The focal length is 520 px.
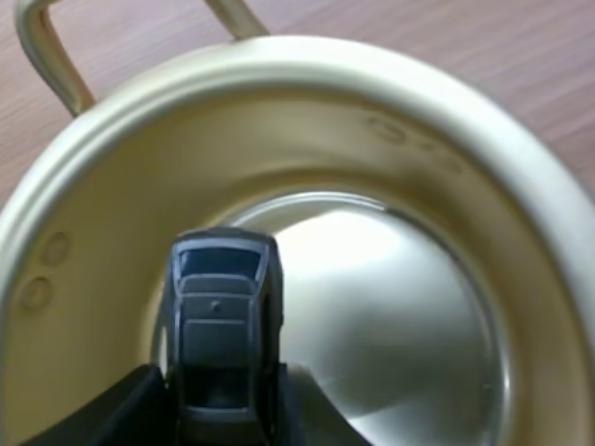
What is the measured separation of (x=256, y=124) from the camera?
146 millimetres

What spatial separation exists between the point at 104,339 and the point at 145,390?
87 mm

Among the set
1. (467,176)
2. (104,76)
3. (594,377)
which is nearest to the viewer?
(594,377)

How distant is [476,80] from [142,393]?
0.464ft

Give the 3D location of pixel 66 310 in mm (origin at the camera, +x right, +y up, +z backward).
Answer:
(-74, -28, -161)

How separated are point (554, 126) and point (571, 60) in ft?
0.070

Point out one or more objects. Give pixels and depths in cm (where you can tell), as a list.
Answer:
- car [225,321]: 10.2 cm
- pot [544,321]

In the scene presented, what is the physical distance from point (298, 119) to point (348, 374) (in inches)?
3.31

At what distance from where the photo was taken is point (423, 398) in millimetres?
160

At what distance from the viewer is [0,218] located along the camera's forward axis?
0.142 meters

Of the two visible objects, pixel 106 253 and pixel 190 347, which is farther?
pixel 106 253

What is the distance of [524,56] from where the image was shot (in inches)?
6.69

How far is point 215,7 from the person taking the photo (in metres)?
0.123

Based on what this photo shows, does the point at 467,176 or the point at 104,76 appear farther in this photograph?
the point at 104,76

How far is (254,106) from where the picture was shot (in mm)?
136

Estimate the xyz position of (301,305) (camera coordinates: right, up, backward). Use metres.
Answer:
(0.001, -0.028, -0.178)

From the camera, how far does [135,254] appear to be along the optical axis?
17.6 cm

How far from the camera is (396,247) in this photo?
0.557 ft
